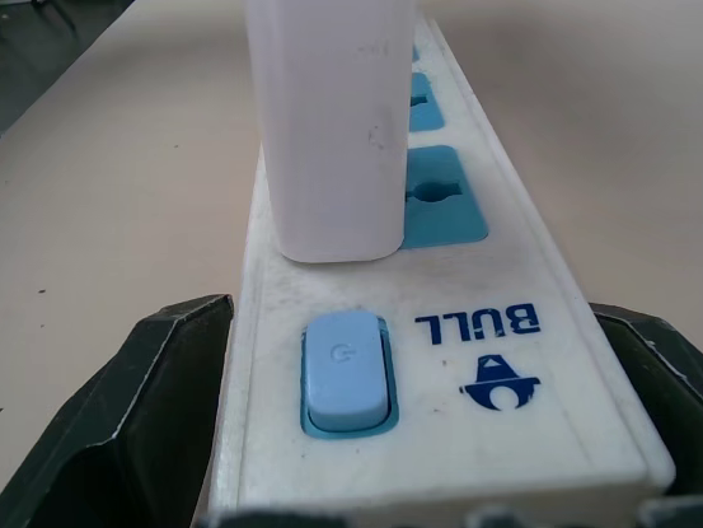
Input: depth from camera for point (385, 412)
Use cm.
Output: Somewhere near 7.0cm.
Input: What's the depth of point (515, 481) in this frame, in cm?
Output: Maybe 6.3cm.
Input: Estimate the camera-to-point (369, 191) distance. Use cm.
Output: Estimated at 8.3cm.
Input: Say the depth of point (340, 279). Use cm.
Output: 8.9cm from the camera.
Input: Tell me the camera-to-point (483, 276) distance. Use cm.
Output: That's 8.6cm.
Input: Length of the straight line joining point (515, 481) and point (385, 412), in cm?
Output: roughly 1.9cm
